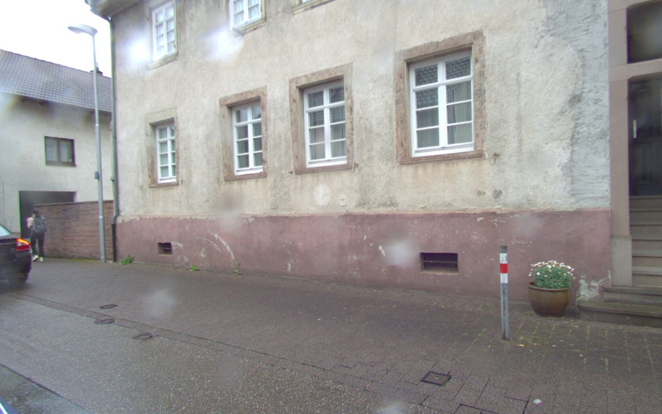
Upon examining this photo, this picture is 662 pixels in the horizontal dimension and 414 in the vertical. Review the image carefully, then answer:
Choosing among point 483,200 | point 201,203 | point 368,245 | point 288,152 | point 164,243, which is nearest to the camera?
point 483,200

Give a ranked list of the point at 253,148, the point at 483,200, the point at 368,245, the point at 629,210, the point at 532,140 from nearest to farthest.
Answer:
1. the point at 629,210
2. the point at 532,140
3. the point at 483,200
4. the point at 368,245
5. the point at 253,148

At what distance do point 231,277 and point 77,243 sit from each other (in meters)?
6.90

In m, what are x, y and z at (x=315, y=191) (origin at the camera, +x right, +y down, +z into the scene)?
(-0.28, -0.27, 7.28)

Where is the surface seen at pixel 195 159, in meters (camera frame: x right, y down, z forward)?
(-3.06, -1.05, 9.21)

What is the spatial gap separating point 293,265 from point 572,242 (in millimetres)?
4518

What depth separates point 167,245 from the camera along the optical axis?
10251mm

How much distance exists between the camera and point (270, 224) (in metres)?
7.86

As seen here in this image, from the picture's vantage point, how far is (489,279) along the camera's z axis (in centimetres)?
559

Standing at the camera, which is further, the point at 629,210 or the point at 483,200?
the point at 483,200

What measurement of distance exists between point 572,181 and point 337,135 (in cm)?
413

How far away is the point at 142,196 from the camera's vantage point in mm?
10498

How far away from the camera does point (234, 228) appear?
843 centimetres

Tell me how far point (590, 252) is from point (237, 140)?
6.66 meters

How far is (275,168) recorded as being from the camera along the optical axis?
309 inches

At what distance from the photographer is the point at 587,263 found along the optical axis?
4.94m

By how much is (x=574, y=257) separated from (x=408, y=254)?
7.25 ft

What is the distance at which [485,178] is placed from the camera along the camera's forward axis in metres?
5.66

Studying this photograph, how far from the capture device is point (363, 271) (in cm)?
675

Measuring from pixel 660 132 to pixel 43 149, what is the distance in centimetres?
2258

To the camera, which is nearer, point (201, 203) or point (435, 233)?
point (435, 233)

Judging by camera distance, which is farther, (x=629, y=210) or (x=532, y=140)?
(x=532, y=140)

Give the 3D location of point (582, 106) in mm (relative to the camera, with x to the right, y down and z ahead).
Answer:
(3083, -1196, 5025)
